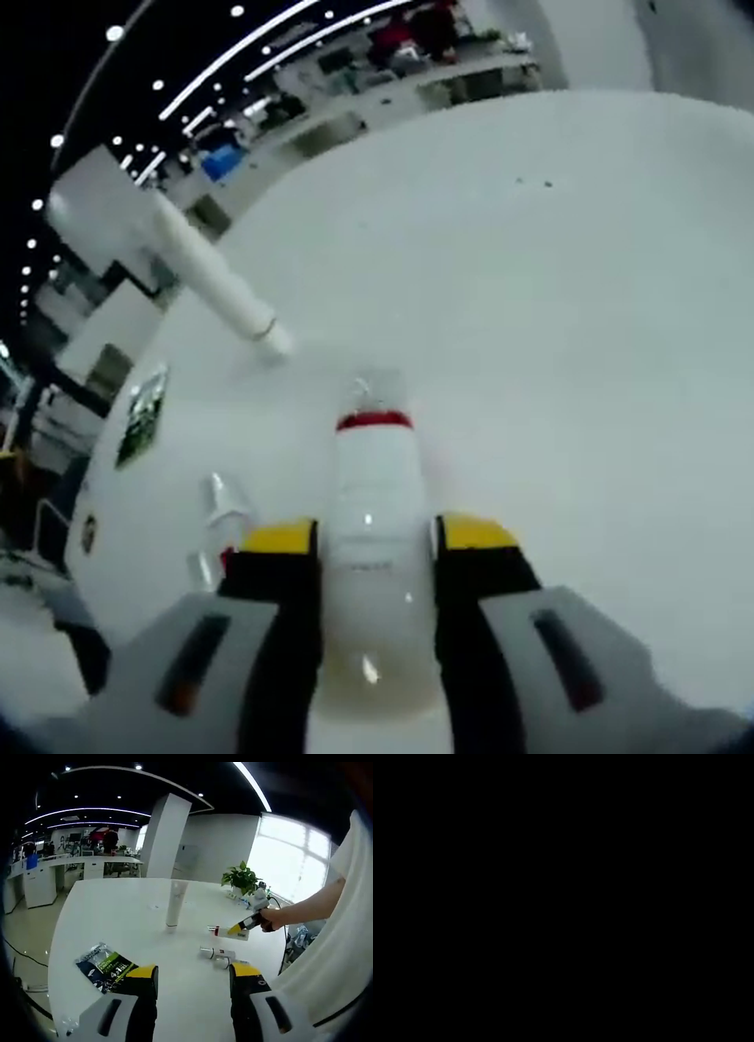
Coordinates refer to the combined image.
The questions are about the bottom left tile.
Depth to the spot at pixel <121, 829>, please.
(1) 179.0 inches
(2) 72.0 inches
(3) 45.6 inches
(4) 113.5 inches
1
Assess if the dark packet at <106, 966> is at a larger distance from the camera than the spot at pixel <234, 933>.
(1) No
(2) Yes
1
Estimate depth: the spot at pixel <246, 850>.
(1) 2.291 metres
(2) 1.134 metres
1
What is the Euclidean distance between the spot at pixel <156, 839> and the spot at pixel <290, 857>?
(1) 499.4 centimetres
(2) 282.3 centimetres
2
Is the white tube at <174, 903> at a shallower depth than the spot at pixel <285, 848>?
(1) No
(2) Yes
2
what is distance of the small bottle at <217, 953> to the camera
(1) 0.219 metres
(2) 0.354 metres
2
